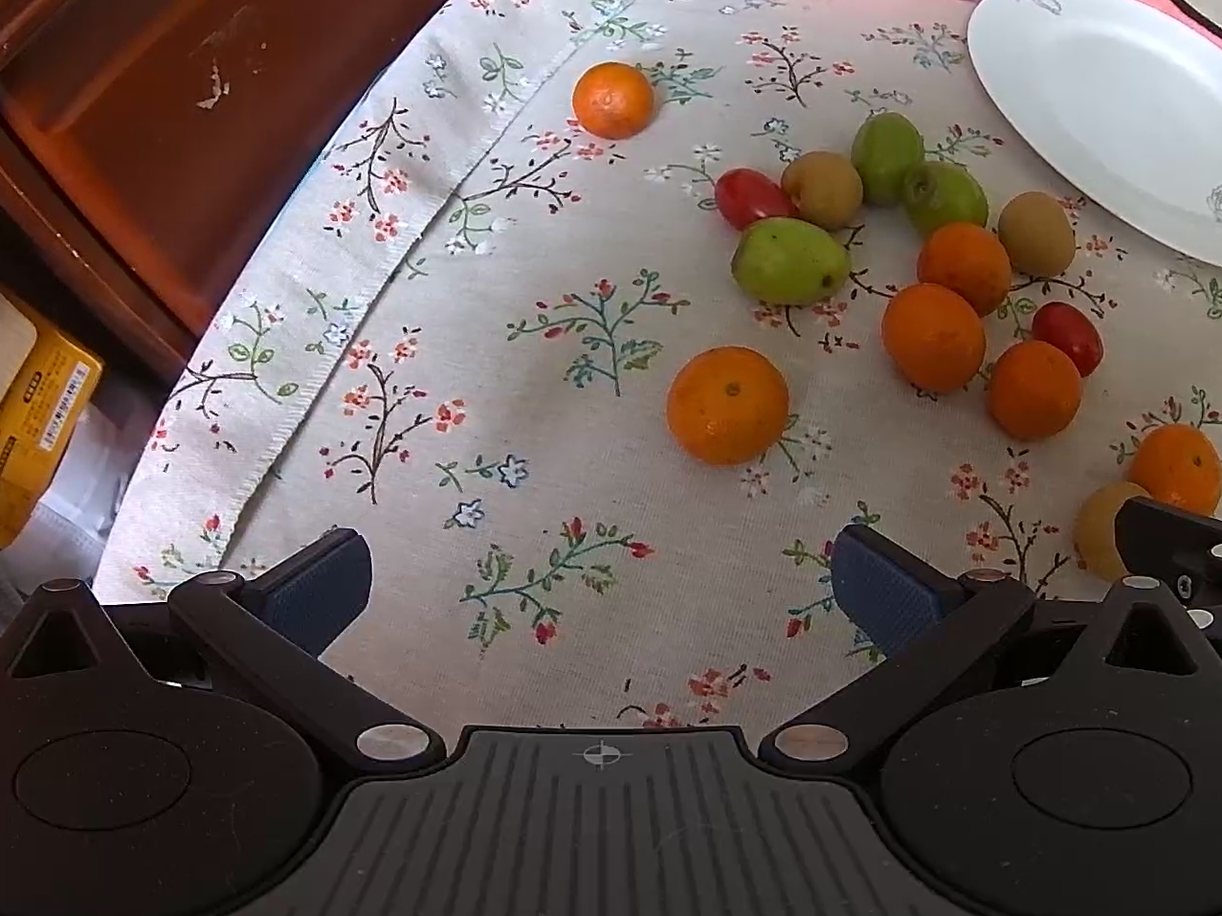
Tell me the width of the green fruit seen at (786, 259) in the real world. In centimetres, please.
approx. 3.7 cm
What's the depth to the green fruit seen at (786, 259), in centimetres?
approx. 21.1 cm
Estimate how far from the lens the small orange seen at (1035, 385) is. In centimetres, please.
approx. 17.9 cm
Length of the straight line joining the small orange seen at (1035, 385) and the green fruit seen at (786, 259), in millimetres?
approx. 85 mm
